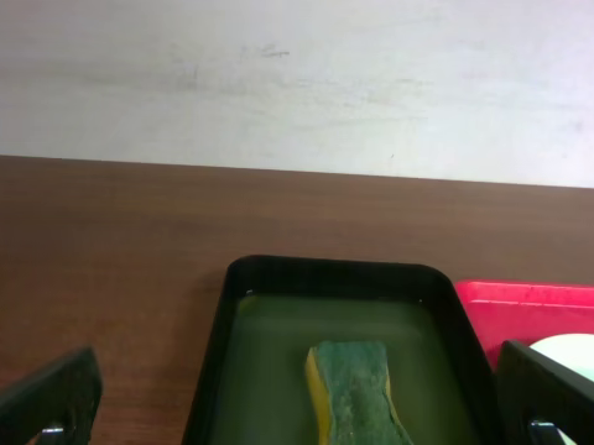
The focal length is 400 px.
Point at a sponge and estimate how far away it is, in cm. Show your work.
Location: (347, 376)
Endpoints: (314, 403), (389, 388)
Apparent size = √((389 - 314)² + (403 - 388)²) = 76 px
True size ≈ 4.9 cm
Depth = focal length · true size / apparent size = 400 · 4.9 / 76 = 25.8 cm
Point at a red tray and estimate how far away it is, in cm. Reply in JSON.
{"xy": [517, 310], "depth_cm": 36.9}
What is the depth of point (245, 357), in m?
0.30
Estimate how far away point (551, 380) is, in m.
0.07
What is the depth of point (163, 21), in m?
0.51
